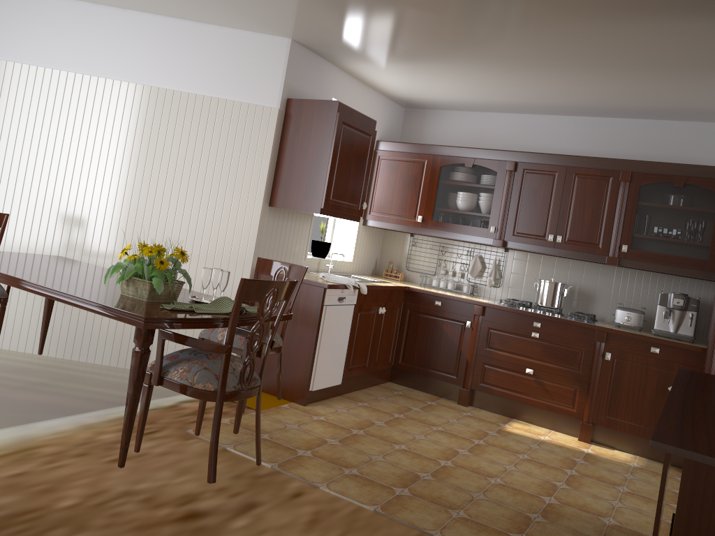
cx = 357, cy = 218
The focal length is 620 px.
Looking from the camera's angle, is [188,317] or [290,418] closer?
[188,317]

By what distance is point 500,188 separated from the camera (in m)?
4.93

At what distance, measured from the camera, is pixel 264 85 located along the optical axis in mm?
4326

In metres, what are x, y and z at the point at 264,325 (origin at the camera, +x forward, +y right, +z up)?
(2.36, -0.36, -0.41)

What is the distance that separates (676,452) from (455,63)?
3.27 metres

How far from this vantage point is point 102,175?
4.26 m

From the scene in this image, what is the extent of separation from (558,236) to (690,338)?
1113 mm

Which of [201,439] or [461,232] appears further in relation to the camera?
[461,232]

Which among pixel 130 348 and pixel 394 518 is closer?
pixel 394 518

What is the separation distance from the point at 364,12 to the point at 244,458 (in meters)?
2.51

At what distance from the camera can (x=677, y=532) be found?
220cm

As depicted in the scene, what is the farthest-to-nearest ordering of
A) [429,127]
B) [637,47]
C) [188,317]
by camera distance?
1. [429,127]
2. [637,47]
3. [188,317]

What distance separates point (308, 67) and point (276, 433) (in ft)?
8.43

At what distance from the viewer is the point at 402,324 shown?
510 centimetres

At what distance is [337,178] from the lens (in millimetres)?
4243

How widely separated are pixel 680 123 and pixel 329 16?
9.49 ft

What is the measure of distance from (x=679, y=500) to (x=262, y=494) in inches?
64.3

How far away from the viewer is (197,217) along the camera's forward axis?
428 cm

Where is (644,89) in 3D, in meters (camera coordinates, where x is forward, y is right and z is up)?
(4.15, 1.93, 0.87)

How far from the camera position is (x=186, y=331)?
4258 millimetres

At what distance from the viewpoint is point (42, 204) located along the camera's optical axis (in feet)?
13.9

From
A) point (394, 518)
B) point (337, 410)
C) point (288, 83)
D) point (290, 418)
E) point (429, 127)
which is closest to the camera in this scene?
point (394, 518)

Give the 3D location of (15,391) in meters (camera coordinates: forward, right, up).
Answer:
(3.41, -1.89, -0.96)
